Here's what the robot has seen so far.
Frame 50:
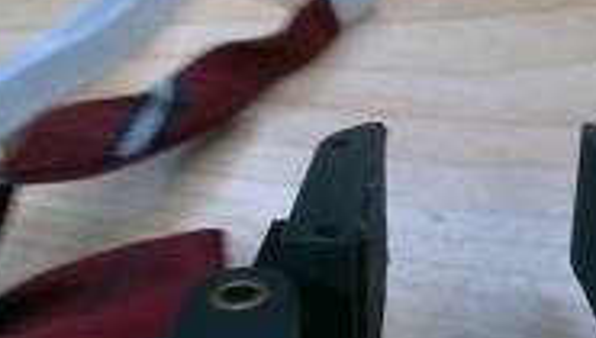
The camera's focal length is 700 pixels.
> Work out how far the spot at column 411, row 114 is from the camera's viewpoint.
0.14 meters
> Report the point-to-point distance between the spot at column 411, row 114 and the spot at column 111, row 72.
0.07 meters
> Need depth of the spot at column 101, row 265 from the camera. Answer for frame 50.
0.12 meters
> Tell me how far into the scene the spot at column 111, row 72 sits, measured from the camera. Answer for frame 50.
0.16 meters
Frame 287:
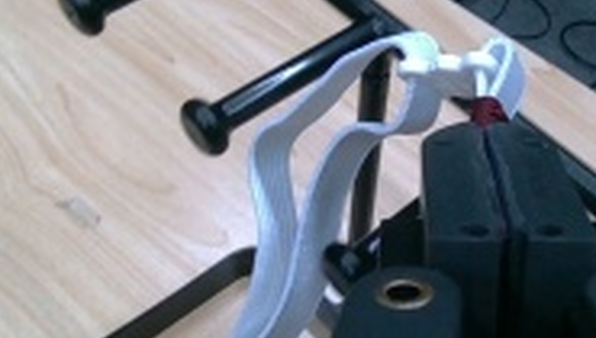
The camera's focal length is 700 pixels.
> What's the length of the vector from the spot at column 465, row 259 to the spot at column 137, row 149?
0.33 meters
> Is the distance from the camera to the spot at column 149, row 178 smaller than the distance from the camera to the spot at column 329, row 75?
no
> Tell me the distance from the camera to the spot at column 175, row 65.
0.43 meters
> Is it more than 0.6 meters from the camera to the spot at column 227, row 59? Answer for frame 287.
no
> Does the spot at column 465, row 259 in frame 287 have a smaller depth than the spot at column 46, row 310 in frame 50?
yes
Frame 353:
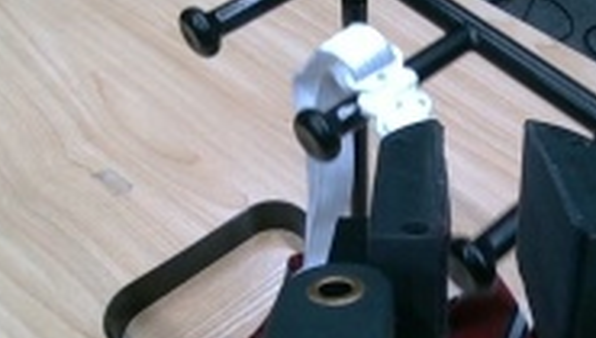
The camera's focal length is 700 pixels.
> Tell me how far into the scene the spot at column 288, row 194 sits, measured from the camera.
0.38 meters
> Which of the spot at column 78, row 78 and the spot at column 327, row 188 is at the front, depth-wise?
the spot at column 327, row 188
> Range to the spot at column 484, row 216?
0.36 meters
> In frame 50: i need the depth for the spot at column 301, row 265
0.07 meters
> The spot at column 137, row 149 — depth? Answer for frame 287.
0.39 meters
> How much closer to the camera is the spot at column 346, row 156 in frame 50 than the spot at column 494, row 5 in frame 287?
1.44 meters
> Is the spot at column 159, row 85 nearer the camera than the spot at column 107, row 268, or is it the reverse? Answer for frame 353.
the spot at column 107, row 268
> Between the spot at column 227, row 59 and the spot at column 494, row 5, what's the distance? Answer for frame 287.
1.24 meters
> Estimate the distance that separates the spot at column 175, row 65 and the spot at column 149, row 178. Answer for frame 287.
0.08 meters
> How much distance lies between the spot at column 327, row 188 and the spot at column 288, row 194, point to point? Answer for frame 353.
0.21 meters
